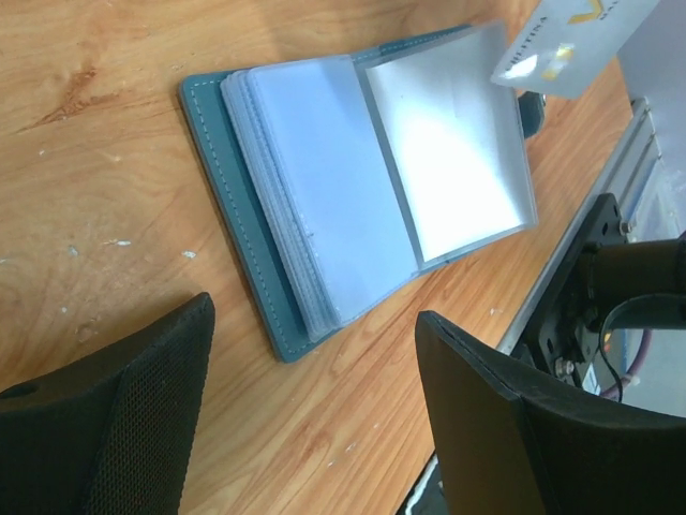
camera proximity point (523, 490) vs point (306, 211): Point (523, 490).
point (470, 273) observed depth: 26.1cm.
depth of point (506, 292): 28.7cm.
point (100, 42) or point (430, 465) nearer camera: Point (100, 42).
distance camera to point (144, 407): 9.0cm.
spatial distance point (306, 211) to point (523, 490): 11.2cm.
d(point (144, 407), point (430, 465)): 17.2cm.
